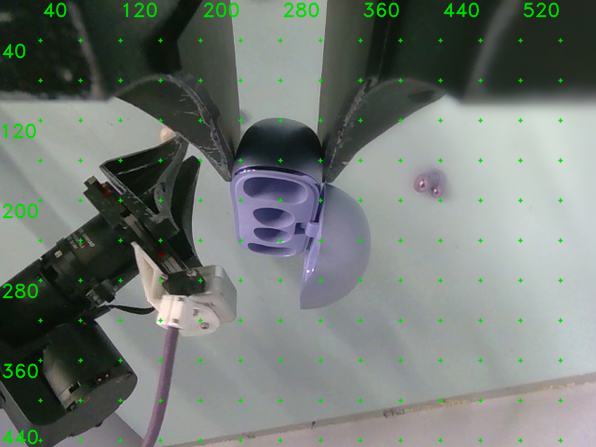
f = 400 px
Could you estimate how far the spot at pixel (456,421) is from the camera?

53.5 centimeters

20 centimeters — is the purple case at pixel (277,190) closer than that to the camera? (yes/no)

yes

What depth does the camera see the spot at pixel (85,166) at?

48.4 centimeters

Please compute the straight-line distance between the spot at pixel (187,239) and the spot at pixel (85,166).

25.6 centimeters

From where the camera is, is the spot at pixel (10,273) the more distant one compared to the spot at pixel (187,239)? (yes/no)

yes

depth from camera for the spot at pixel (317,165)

12.1 centimeters

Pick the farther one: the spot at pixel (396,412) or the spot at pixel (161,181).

the spot at pixel (396,412)

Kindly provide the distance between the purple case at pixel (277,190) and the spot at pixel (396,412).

56.1 centimeters

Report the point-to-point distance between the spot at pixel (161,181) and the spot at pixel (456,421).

48.4 centimeters

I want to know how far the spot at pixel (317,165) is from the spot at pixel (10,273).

71.1 centimeters

